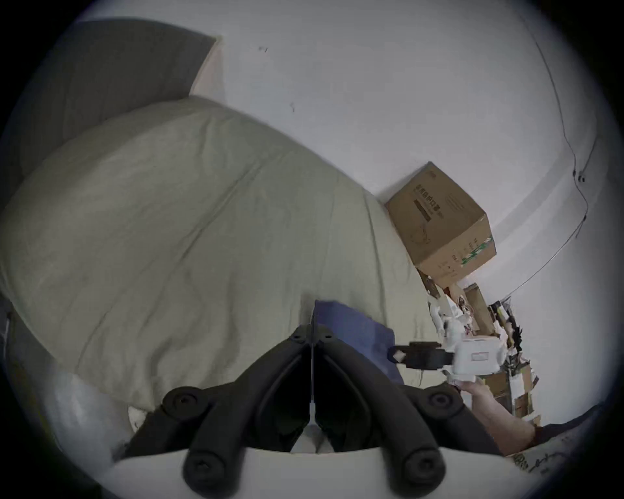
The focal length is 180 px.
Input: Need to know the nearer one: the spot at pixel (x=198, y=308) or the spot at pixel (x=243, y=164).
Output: The spot at pixel (x=198, y=308).
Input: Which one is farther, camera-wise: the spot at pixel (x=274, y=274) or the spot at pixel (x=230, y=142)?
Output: The spot at pixel (x=230, y=142).
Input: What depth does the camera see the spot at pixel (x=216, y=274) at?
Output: 24.0 centimetres.
